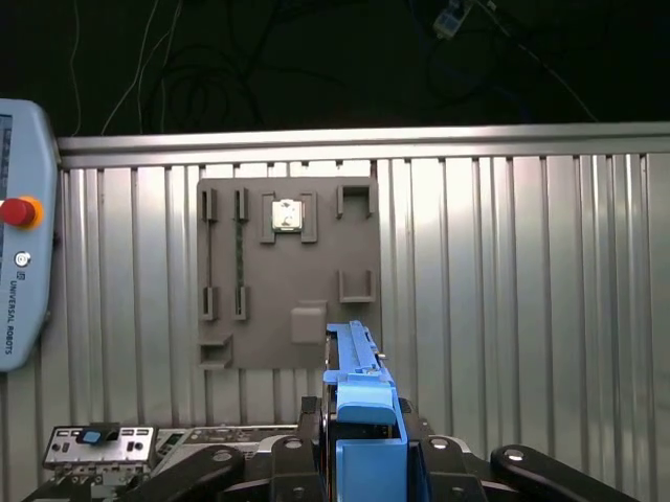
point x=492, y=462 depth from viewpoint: 10.8 cm
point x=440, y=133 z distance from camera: 48.3 cm
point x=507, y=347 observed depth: 48.3 cm
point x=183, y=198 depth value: 48.1 cm
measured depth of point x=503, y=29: 132.9 cm
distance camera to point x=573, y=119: 133.8 cm
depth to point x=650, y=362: 48.5 cm
